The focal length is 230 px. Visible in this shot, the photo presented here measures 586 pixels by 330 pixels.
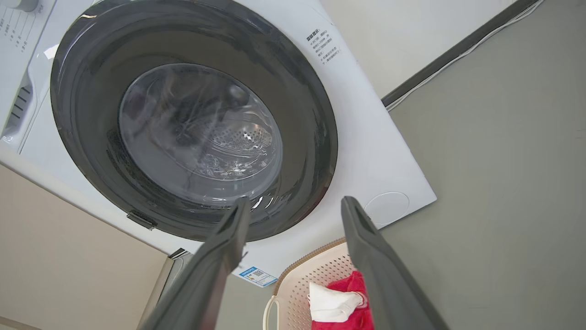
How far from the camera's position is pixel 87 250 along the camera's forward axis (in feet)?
3.533

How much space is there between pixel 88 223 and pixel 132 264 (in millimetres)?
314

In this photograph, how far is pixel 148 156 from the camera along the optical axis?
0.447 meters

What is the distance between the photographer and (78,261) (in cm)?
103.6

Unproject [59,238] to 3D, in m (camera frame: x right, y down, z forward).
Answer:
(-1.125, 0.358, 1.017)

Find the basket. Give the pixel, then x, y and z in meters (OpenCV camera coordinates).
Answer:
(315, 275), at (0.056, 0.267, 0.531)

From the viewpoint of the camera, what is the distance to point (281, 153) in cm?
41.7

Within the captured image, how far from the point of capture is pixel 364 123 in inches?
15.85

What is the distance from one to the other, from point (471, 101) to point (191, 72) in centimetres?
74.3

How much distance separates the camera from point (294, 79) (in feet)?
1.061

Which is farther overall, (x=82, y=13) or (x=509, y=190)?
(x=509, y=190)

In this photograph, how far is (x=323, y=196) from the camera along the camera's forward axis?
45.4 centimetres

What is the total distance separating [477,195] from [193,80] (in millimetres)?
618

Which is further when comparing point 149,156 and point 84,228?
point 84,228

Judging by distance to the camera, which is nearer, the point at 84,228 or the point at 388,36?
the point at 388,36

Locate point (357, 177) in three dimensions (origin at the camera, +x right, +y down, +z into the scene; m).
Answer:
(0.138, 0.028, 0.470)

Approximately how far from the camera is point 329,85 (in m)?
0.362

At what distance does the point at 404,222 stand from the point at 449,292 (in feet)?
0.587
